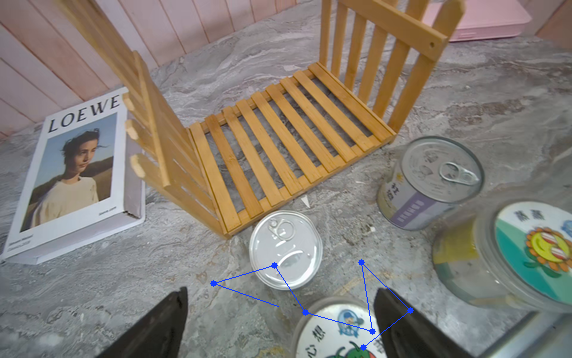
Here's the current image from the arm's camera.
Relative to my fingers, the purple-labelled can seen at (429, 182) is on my right.
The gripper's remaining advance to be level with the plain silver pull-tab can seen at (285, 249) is 9.3 centimetres.
